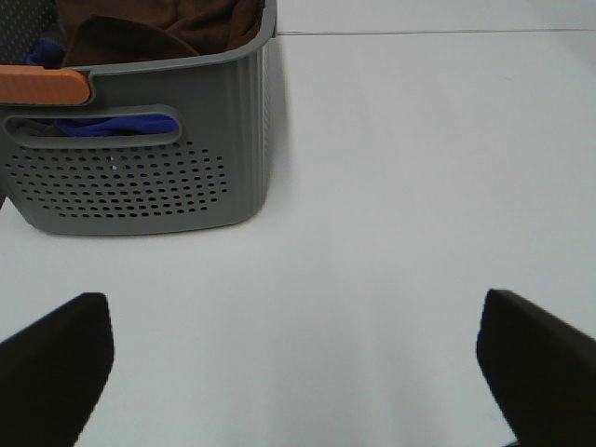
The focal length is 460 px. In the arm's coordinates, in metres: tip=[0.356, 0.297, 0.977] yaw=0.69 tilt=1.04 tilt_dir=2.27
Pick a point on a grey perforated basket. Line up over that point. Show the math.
Grey perforated basket: pixel (141, 186)
Where the gripper would land: below the picture
Offset right in the picture ≈ -0.128 m
Offset up in the picture ≈ 0.202 m
Picture right, in the arm's axes = (cos(yaw), sin(yaw)) = (cos(0.69), sin(0.69)) = (0.771, 0.637)
Picture up, in the arm's axes = (-sin(yaw), cos(yaw)) = (-0.637, 0.771)
Move = offset right · picture right + offset up · picture up = -0.128 · (0.771, 0.637) + 0.202 · (-0.637, 0.771) = (-0.227, 0.074) m
Goal = tip + move = (0.356, 0.297) + (-0.227, 0.074) = (0.129, 0.371) m
Length of the move = √((-0.227)² + 0.074²) = 0.239 m
Already lined up (within 0.02 m)? 0.239 ≥ 0.02, so no
